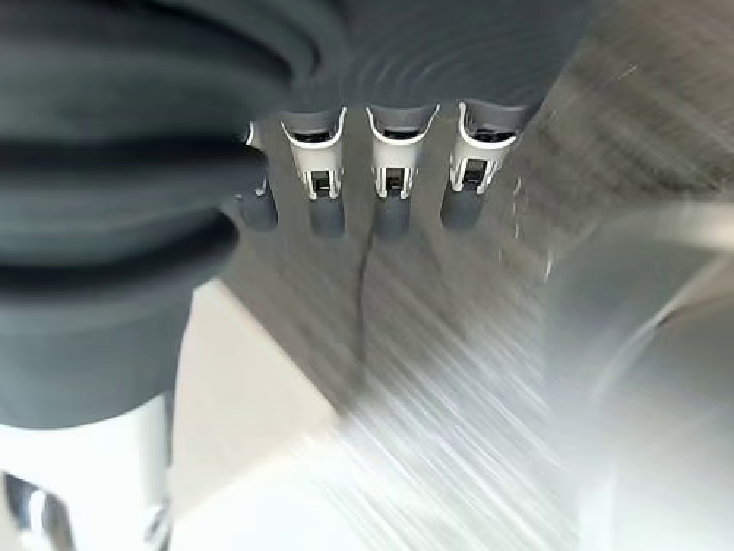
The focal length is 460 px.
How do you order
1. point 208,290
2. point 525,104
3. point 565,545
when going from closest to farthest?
point 525,104, point 565,545, point 208,290

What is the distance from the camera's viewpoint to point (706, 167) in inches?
21.25

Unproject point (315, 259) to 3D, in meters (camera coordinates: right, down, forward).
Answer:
(-0.089, -0.026, 0.778)

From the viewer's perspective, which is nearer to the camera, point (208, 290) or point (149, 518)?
point (149, 518)

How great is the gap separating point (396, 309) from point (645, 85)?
42.2cm

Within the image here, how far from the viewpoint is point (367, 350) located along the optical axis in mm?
763

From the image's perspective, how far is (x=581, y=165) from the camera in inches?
23.33

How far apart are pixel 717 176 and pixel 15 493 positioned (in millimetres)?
663

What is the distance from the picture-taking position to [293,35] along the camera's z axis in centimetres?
6.3

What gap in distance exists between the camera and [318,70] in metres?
0.08

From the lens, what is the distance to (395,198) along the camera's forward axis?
19.7cm

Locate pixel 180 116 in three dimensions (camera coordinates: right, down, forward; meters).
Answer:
(-0.022, -0.018, 0.054)

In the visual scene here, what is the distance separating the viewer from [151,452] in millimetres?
68

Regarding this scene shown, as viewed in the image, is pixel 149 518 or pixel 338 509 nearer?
pixel 149 518

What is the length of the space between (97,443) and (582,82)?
64.9 cm

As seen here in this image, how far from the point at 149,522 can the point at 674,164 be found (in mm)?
641

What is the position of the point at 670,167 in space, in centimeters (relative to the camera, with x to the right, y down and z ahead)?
(34.9, -12.4, 55.4)

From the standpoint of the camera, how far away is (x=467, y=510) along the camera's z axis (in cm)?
73.5

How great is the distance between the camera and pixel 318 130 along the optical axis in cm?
13.8

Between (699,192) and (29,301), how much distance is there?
2.146 feet

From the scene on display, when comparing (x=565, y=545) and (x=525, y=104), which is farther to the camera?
(x=565, y=545)

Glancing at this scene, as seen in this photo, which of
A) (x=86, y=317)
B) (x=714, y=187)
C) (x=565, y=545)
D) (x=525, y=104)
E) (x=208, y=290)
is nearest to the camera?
(x=86, y=317)

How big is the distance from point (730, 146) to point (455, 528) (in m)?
0.65
